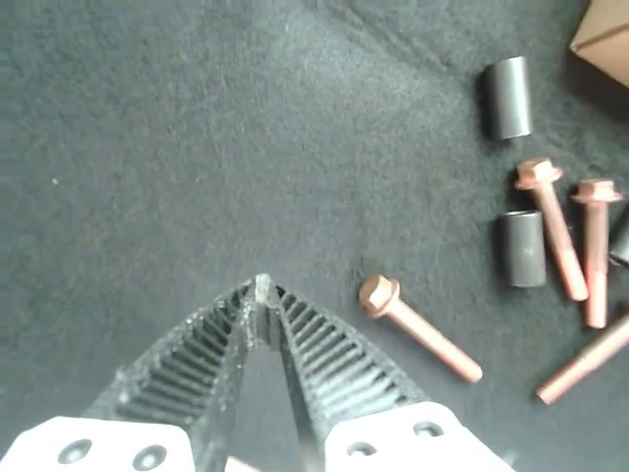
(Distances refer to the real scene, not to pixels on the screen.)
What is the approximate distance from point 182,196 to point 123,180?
0.98 inches

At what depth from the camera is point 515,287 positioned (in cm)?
21.8

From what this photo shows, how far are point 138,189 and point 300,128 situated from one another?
0.074 m

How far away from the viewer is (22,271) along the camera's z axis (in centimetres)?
18.5

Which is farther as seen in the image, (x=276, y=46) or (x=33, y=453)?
(x=276, y=46)

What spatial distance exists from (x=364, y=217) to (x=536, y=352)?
112mm

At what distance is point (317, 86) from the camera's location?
19.3 centimetres

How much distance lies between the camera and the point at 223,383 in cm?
9.3

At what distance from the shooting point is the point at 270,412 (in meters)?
0.209

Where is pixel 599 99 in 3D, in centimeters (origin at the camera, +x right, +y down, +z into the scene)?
(13.7, -6.0, 20.9)

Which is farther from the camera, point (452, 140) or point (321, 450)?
point (452, 140)

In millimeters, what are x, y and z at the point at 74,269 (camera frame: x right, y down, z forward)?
(-98, 17, 190)

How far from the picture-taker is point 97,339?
19.3 cm

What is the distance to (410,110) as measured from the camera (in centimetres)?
19.9

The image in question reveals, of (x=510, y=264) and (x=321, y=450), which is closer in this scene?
(x=321, y=450)

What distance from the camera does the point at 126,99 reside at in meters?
0.184

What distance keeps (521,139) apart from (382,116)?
0.221ft

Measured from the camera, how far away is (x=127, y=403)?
8.2 cm

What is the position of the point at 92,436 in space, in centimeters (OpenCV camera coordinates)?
(-3.5, 3.4, 7.3)

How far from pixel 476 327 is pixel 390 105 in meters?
0.114

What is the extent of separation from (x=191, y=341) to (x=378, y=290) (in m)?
0.111
